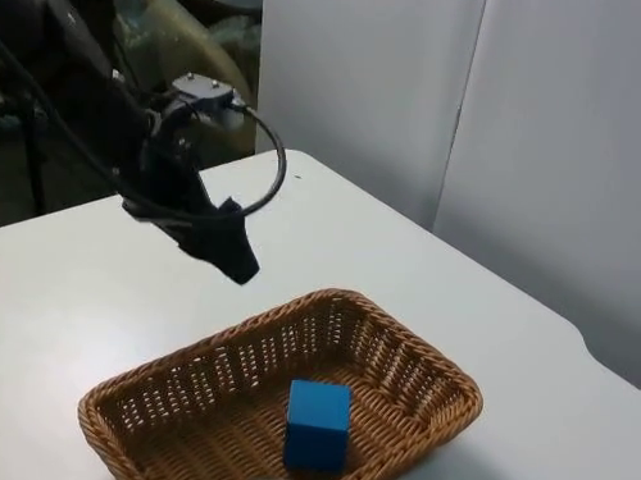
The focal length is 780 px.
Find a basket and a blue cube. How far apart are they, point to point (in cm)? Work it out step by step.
Basket: at (183, 428), depth ≈ 68.6 cm
Blue cube: at (317, 406), depth ≈ 63.6 cm
Gap in the image plane ≈ 11.4 cm
Depth gap = 68.6 − 63.6 = 5.0 cm
Total distance = √(gap in the image plane² + depth gap²) = √(11.4² + 5.0²) = 12.4 cm
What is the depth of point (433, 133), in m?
0.979
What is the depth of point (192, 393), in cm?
68.8
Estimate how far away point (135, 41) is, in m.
1.947
